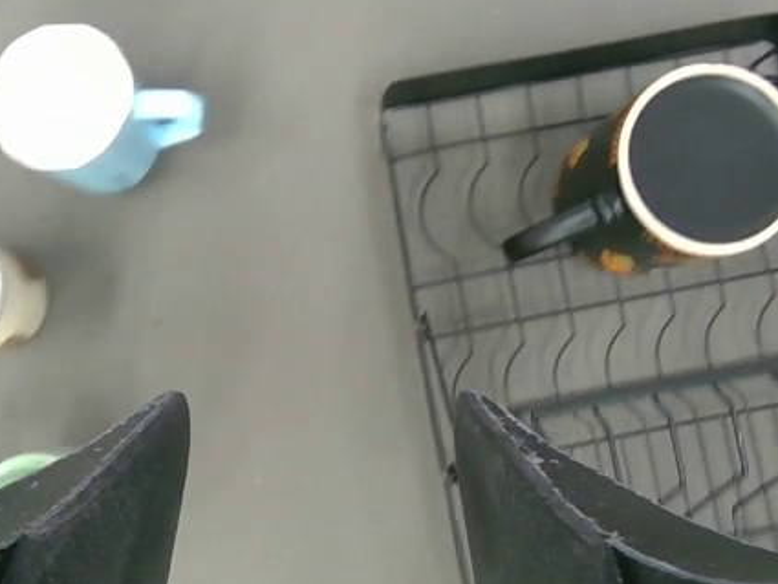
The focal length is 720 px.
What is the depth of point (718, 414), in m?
0.485
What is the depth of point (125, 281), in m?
0.512
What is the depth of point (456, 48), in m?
0.519
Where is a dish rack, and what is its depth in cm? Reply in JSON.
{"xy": [764, 451], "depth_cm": 48.4}
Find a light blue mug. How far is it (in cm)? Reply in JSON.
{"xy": [68, 116], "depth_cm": 40.5}
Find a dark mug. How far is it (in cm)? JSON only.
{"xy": [694, 173], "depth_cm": 37.8}
